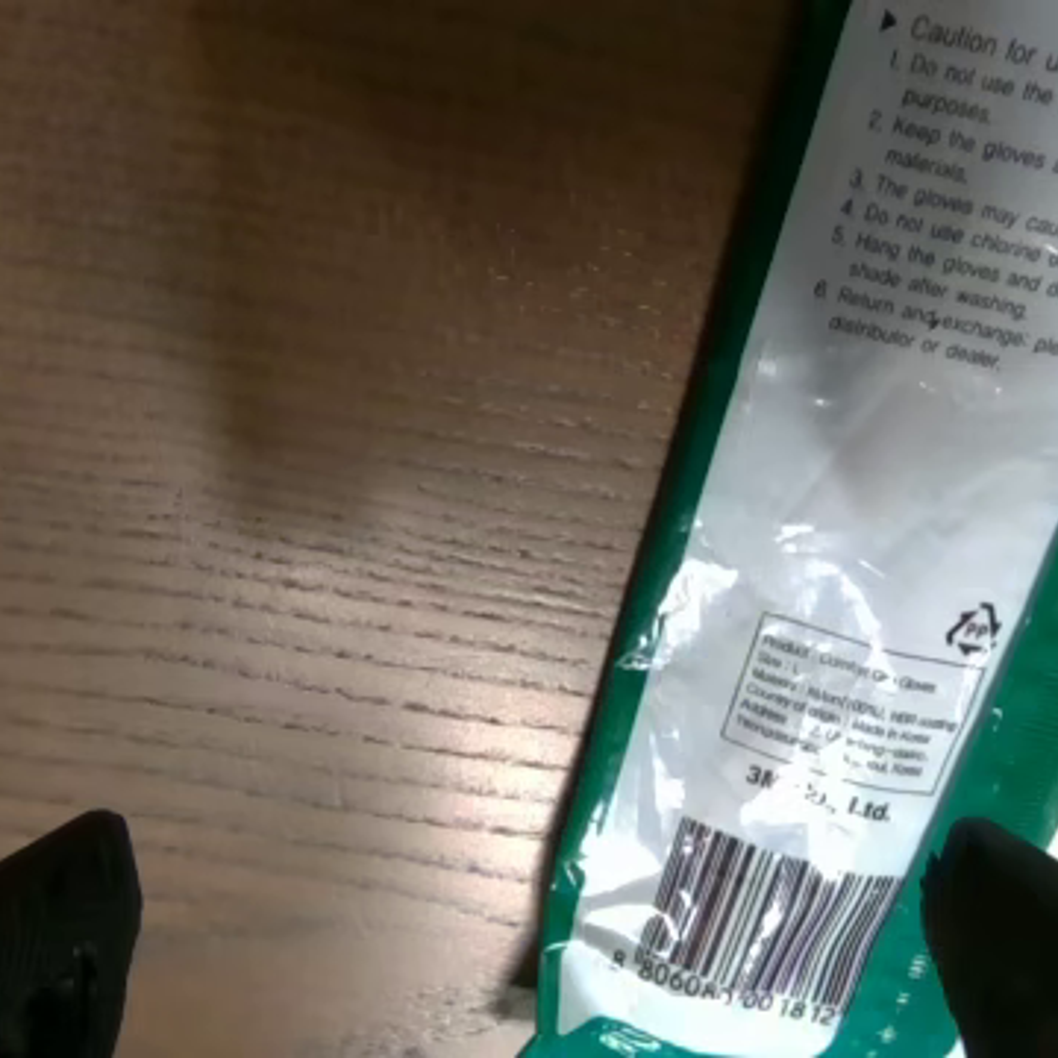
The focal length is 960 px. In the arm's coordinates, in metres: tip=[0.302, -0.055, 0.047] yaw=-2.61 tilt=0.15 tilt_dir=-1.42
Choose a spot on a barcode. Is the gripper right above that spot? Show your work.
Barcode: at (765, 924)
Spot straight below the gripper: (501, 630)
Gap right in the picture ≈ 0.042 m
Gap up in the picture ≈ -0.045 m
Picture right, in the arm's axes = (cos(yaw), sin(yaw)) = (cos(-2.61), sin(-2.61)) = (-0.862, -0.507)
Picture up, in the arm's axes = (-sin(yaw), cos(yaw)) = (0.507, -0.862)
Move = gap right × picture right + gap up × picture up = 0.042 × (-0.862, -0.507) + (-0.045) × (0.507, -0.862) = (-0.059, 0.017) m
Target = tip + move = (0.302, -0.055) + (-0.059, 0.017) = (0.243, -0.038) m
Length of the move = √((-0.059)² + 0.017²) = 0.061 m
Lined up (within 0.02 m)? 0.061 ≥ 0.02, so no
